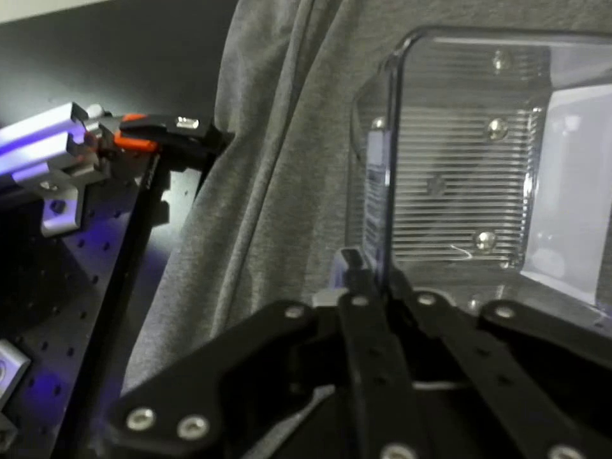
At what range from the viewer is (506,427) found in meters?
0.077

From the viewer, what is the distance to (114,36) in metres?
0.447

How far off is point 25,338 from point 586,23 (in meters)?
0.419

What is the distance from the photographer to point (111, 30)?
1.485 ft

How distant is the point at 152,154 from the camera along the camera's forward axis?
1.169 ft

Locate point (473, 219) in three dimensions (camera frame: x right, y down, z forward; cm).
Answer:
(7.4, -0.4, 21.1)

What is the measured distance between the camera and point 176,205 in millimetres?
342

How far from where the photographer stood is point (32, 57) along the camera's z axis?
48.2cm

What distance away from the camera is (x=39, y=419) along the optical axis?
0.959 feet

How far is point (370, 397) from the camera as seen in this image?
8.3cm

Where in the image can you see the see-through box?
(514,185)

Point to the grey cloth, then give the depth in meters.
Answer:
(306, 198), 0.304 meters

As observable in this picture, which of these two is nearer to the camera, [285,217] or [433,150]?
[433,150]

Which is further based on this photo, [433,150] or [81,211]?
[81,211]

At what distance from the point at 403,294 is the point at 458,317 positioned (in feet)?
0.063

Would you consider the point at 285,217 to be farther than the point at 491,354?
Yes

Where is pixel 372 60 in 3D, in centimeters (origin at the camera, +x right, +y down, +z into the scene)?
(4.7, -11.9, 33.3)

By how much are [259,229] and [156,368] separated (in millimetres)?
100

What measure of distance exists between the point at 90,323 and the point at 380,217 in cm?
24.6
